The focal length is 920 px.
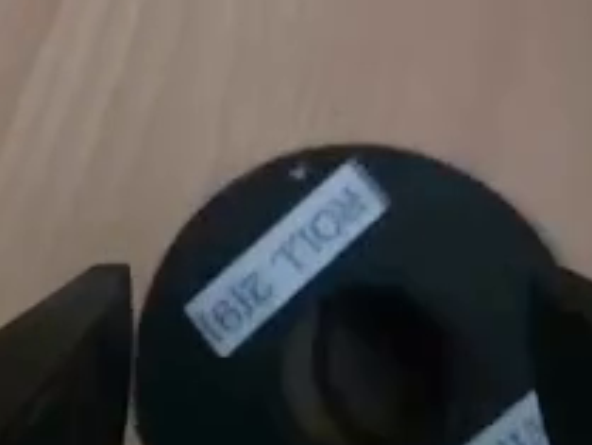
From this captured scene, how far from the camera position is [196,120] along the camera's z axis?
172mm

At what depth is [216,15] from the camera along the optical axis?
0.17 m

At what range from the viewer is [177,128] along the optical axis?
0.561 feet

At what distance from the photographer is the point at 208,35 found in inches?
6.87

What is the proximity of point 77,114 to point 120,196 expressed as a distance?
18 millimetres

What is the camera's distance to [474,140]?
17.7 cm

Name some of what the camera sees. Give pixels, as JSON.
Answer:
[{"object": "puck", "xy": [344, 384]}]

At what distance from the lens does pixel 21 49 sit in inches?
6.68

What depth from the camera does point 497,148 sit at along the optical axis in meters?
0.18

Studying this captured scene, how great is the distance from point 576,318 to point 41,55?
0.379ft

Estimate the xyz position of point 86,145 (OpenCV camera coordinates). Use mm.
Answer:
(-39, -14, 168)

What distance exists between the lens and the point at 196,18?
175 millimetres

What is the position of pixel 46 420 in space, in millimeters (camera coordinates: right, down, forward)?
(-20, 16, 74)

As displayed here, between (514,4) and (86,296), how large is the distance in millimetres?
120
